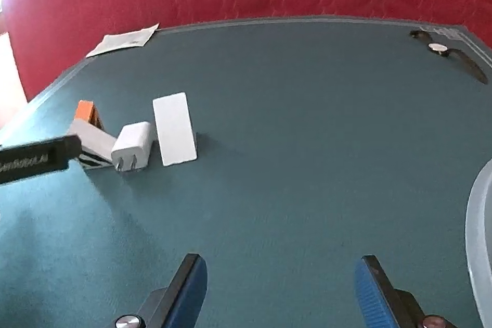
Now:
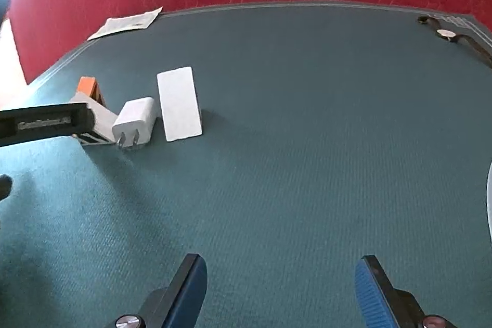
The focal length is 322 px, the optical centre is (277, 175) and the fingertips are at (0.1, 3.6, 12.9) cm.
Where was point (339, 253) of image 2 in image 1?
[325, 273]
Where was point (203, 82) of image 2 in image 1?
[197, 104]
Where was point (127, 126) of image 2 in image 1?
[124, 151]
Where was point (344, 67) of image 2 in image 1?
[334, 87]
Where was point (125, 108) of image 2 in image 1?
[123, 132]
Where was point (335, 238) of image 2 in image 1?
[322, 259]
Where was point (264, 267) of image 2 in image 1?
[256, 287]
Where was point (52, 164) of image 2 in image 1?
[54, 186]
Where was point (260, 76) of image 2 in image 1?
[252, 98]
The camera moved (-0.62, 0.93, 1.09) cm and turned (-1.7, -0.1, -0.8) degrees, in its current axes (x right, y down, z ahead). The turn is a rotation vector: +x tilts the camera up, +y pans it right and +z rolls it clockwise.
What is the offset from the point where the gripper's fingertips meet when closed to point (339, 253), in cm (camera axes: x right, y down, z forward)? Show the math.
Same point in image 1: (325, 273)
Lens distortion: small
Without the rotation = (325, 273) rotated by (1.7, 0.1, 0.8) degrees = (324, 263)
Shift in x = 324 − 339 = -15 px
Pixels from centre = 324 − 277 = 47 px
Depth = (focal length × move right − pixels from centre × move ahead) / shift = (322 × (-0.62) − 47 × 1.09) / (-15) = (-199.64 − 51.23) / (-15) = -250.87 / (-15) = 16.7 cm
Right of the camera ≈ 3.3 cm
Down from the camera ≈ 4.2 cm
From the fingertips = (right, down, depth) − fingertips = (3.3, 4.2, 16.7) − (0.1, 3.6, 12.9) = (3.2, 0.6, 3.8) cm
Between the fingers? no
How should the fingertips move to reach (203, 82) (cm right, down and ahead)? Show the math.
Same point in image 1: (197, 104)
Lens distortion: too large to triangulate
Depth ≈ 31.3 cm
Right of the camera ≈ -7.6 cm
Down from the camera ≈ -9.5 cm
From the fingertips = (right, down, depth) − fingertips = (-7.6, -9.5, 31.3) − (0.1, 3.6, 12.9) = (-7.7, -13.1, 18.4) cm
Between the fingers? no
